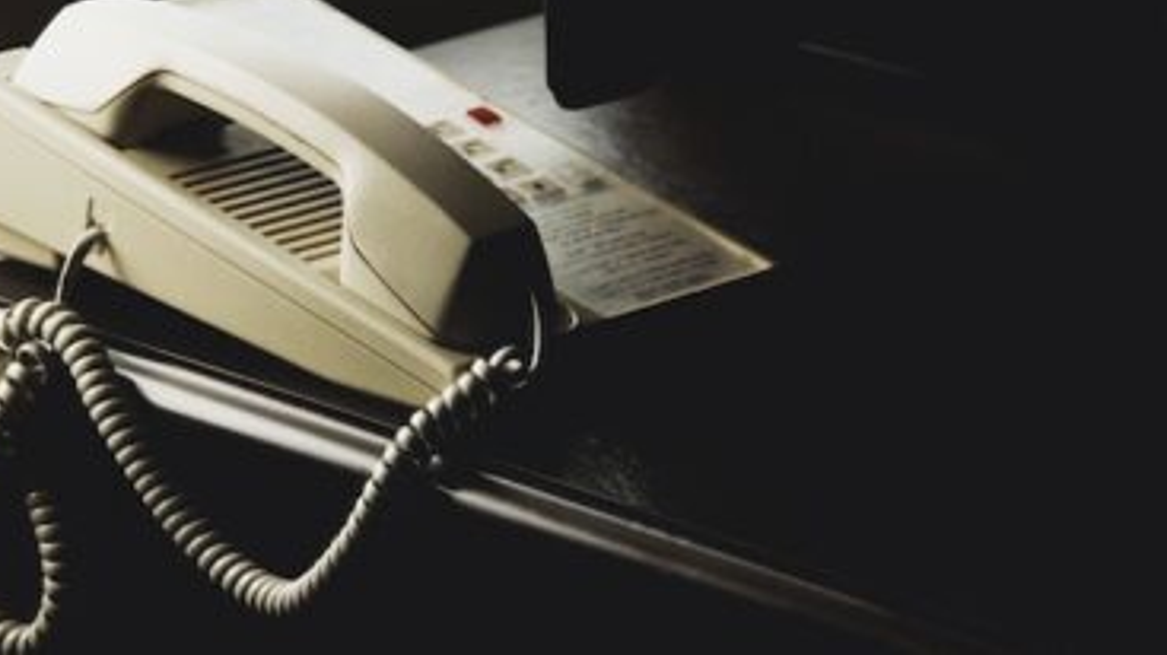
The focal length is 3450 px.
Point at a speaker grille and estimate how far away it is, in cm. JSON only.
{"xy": [275, 201], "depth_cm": 113.0}
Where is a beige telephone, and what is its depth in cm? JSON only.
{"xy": [240, 201], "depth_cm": 112.6}
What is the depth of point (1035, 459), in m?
1.038
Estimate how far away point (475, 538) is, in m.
1.033
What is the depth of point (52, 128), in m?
1.147
